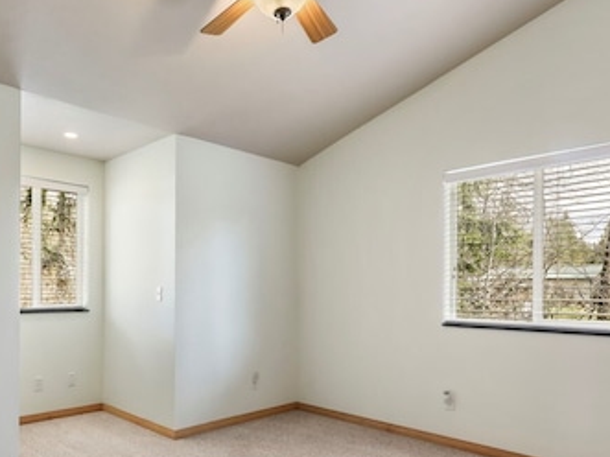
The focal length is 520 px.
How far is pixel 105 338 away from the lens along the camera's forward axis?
15.3 feet

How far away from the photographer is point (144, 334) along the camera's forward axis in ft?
13.9

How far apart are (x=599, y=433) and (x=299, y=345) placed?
250 cm

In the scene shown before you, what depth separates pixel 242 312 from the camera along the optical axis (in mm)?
4531

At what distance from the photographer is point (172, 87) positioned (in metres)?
3.53

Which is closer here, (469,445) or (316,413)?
(469,445)

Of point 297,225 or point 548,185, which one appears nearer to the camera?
point 548,185

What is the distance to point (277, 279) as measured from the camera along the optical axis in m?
4.91

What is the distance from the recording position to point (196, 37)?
3.14 m

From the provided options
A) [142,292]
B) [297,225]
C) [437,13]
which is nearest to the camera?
[437,13]

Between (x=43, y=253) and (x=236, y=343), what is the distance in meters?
1.97

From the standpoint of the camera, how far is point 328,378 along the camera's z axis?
15.6ft

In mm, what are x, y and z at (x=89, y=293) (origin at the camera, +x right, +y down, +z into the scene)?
(-2080, 627, 4662)

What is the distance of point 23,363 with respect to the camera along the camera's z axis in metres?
4.11

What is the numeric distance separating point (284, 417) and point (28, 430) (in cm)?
225

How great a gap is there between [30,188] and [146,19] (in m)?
2.33

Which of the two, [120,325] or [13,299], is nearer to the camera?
[13,299]

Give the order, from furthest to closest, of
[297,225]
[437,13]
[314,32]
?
[297,225], [437,13], [314,32]

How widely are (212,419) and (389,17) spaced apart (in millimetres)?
3240

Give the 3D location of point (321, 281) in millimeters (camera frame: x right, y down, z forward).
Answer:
(125, 514, 4923)

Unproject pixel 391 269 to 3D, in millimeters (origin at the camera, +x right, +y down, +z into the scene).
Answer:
(686, 367, 4437)

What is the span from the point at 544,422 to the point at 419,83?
2.63 meters

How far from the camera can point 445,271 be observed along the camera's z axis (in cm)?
419
